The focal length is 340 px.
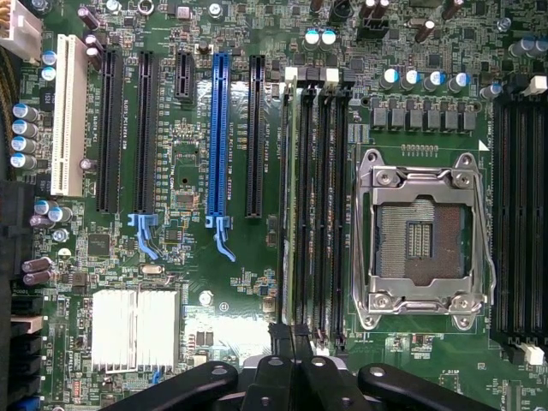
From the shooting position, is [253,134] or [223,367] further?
[253,134]

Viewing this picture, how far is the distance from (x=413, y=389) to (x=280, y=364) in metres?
0.036

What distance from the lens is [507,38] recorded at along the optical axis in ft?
0.662

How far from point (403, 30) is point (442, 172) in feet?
0.289

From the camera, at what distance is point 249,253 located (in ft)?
0.636

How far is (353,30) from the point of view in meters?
0.199

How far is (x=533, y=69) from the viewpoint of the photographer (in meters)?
0.202

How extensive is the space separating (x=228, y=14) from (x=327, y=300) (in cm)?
17.6

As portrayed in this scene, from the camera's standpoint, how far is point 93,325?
180 millimetres

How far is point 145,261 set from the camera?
0.630 feet

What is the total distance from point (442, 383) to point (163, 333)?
163 mm

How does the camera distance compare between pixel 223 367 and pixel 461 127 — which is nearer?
pixel 223 367

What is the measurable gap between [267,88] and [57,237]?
14.7 cm

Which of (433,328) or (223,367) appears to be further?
(433,328)

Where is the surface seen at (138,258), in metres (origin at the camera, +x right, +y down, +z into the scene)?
(-0.077, 0.028, 0.192)

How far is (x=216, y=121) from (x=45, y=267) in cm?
12.7

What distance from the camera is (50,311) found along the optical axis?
19.0 centimetres

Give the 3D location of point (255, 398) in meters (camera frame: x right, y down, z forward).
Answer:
(-0.004, 0.046, 0.081)

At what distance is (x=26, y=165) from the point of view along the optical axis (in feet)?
0.608

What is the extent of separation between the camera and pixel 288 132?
0.193 meters

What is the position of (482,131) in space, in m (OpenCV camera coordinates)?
(0.125, -0.047, 0.200)
